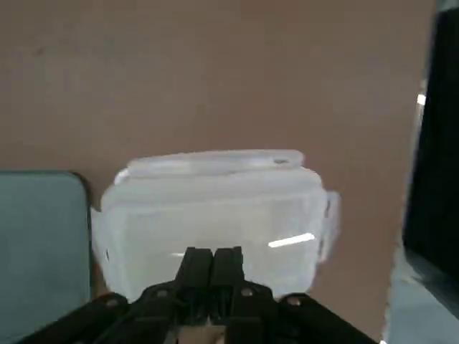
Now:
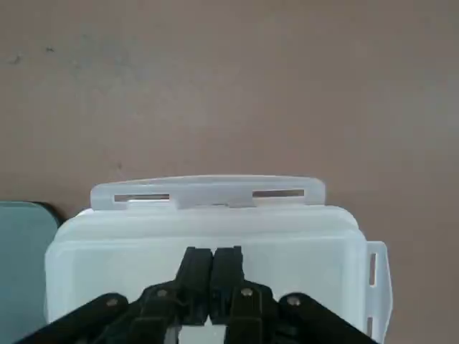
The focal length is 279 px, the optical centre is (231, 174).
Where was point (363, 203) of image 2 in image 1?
[309, 162]
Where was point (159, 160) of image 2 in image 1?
[158, 134]
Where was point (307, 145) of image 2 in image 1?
[269, 120]
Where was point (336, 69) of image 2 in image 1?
[288, 63]
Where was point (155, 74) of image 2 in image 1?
[152, 65]
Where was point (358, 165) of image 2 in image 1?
[305, 134]
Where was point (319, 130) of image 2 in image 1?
[277, 109]
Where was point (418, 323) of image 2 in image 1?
[347, 246]
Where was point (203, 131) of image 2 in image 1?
[192, 111]
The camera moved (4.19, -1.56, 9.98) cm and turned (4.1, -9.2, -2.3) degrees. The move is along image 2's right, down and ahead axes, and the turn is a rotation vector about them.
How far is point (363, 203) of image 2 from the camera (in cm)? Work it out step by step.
Same point in image 1: (309, 162)
Lens distortion: small
With the camera's turn undone = (309, 162) rotated by (-4.1, 9.2, 2.3) degrees = (360, 186)
Parallax in y = 186 - 203 = -17 px
Pixels from centre = 186 - 174 = 12 px
Depth = (focal length · move down - pixels from centre · move ahead) / parallax = (279 · (-1.56) - 12 · 9.98) / (-17) = (-435.24 - 119.76) / (-17) = -555 / (-17) = 32.6 cm
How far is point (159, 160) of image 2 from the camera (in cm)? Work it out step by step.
Same point in image 1: (158, 134)
Lens distortion: small
With the camera's turn undone = (158, 134) rotated by (-4.1, 9.2, 2.3) degrees = (206, 153)
Parallax in x = 206 - 159 = 47 px
Pixels from centre = 206 - 231 = -25 px
Depth = (focal length · move right - pixels from centre · move ahead) / parallax = (279 · 4.19 - (-25) · 9.98) / 47 = (1169.01 - (-249.5)) / 47 = 1418.51 / 47 = 30.2 cm
